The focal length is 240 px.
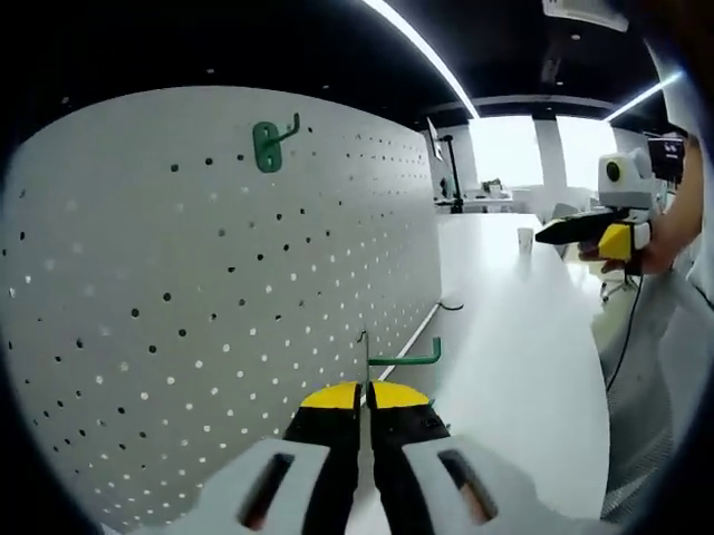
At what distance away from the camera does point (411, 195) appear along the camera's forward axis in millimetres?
368

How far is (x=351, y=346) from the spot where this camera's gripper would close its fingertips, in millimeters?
147

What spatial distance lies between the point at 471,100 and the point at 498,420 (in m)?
5.311

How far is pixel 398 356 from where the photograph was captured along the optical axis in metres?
0.367

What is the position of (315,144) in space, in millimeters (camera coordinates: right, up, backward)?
(-43, 121, -198)

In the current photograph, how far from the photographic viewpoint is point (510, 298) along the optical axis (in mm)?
469

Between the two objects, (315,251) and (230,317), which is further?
(315,251)

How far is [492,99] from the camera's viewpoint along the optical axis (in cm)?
324.2

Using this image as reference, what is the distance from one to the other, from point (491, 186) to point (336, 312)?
13.187ft

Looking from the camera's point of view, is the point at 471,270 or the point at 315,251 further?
the point at 471,270

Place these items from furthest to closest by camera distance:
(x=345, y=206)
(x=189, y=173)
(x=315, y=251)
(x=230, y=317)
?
(x=345, y=206)
(x=315, y=251)
(x=230, y=317)
(x=189, y=173)

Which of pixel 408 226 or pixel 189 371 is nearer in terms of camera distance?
pixel 189 371

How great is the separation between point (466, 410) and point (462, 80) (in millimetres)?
4581

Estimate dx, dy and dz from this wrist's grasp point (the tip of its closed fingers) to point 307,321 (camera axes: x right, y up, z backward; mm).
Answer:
(-46, 5, -86)

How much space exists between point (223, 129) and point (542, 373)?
462 millimetres

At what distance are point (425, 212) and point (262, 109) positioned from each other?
34.2 cm

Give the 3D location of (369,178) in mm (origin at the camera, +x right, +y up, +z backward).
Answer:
(12, 114, -273)

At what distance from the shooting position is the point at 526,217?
4.489 ft

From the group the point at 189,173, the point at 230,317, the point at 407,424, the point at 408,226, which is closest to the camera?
the point at 407,424

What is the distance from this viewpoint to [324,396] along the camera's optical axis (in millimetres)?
88

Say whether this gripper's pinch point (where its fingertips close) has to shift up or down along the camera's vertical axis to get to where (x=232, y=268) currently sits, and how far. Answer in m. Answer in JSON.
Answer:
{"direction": "up", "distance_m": 0.053}

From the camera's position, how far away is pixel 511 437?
17.8 cm

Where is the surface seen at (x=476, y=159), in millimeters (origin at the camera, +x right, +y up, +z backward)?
(2672, 2566, -4491)

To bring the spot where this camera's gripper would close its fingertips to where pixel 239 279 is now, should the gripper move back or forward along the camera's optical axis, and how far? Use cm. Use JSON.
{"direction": "forward", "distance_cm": 3.0}

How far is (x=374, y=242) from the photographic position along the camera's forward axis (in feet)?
0.949

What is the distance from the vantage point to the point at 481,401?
9.65 inches

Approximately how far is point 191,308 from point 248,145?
124 millimetres
